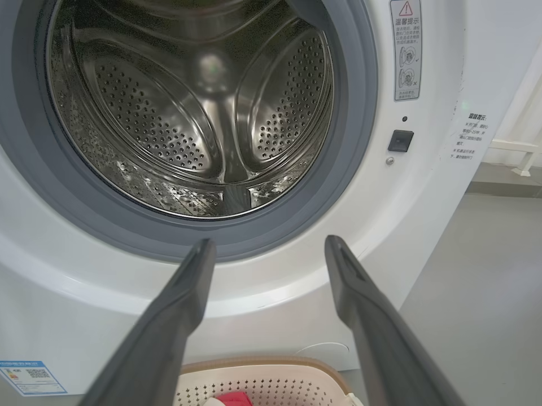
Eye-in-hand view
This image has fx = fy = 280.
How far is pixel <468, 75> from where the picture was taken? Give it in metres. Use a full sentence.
From the lens, pixel <468, 75> is about 0.228 m away.
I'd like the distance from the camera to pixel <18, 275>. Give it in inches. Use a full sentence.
Pixel <18, 275> appears at a camera distance of 12.7 in.
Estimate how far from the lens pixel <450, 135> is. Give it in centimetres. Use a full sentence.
In this image, the depth of pixel <450, 135> is roughly 25.9 cm.
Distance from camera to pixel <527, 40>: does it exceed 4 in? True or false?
True
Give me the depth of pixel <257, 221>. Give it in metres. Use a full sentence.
The depth of pixel <257, 221> is 0.366 m.
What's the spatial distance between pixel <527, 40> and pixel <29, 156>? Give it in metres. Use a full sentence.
In the real scene, pixel <527, 40> and pixel <29, 156> are separated by 0.446 m, point to point.
